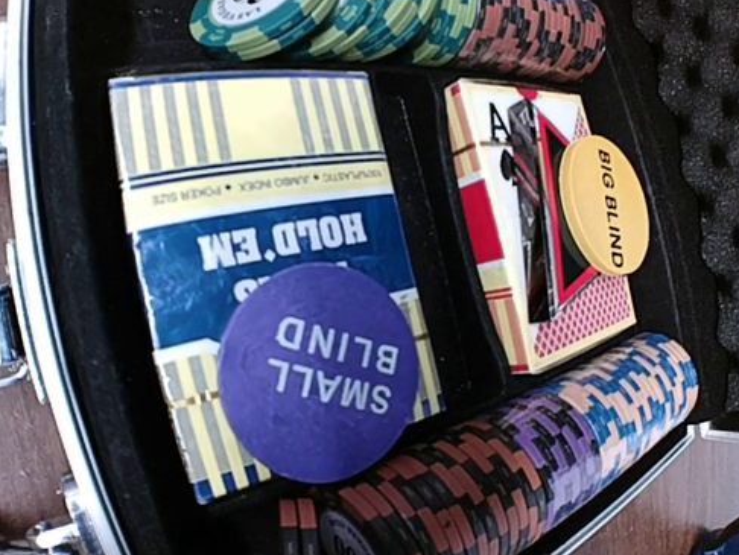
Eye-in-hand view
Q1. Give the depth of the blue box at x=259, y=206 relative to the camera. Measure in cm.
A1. 10.8 cm

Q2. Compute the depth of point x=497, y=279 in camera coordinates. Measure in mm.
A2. 148 mm

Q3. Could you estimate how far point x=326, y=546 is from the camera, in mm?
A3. 108 mm

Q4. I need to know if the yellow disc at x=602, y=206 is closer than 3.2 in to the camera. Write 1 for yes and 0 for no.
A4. 0

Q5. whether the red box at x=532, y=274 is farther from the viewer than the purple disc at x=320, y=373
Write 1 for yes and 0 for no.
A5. 1

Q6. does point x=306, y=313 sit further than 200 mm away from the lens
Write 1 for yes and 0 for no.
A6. 0

